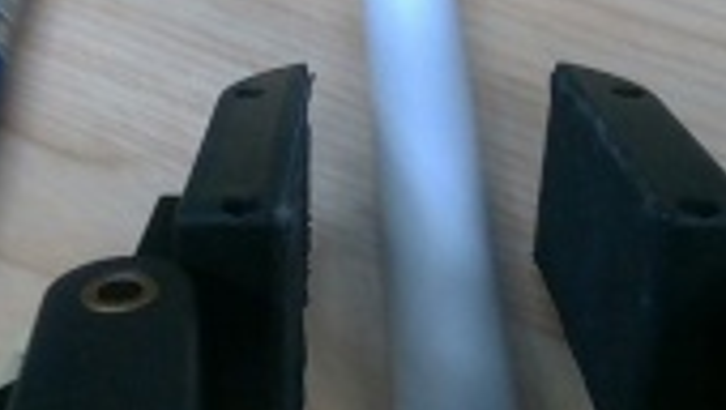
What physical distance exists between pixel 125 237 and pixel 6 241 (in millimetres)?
15

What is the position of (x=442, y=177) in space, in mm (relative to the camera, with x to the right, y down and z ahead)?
(8, -3, 93)

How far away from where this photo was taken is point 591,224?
8.3 centimetres

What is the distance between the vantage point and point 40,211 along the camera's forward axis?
11.6cm

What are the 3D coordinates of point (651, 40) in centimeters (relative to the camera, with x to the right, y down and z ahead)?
(3.9, -2.2, 12.5)

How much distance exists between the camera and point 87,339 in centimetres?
6.6

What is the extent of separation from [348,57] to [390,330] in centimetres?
4.3

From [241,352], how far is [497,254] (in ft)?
0.106

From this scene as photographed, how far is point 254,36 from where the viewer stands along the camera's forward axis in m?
0.127

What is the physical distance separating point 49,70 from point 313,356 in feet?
0.180

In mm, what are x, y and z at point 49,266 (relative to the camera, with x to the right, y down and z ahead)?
(-38, 7, 113)

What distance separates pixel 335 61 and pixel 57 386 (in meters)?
0.069

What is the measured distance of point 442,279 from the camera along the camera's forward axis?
8.8 centimetres

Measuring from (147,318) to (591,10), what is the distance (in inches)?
3.28

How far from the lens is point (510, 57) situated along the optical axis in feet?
0.407

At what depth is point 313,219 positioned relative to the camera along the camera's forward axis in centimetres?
10.7

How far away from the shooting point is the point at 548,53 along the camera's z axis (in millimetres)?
125

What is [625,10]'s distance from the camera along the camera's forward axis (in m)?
0.127
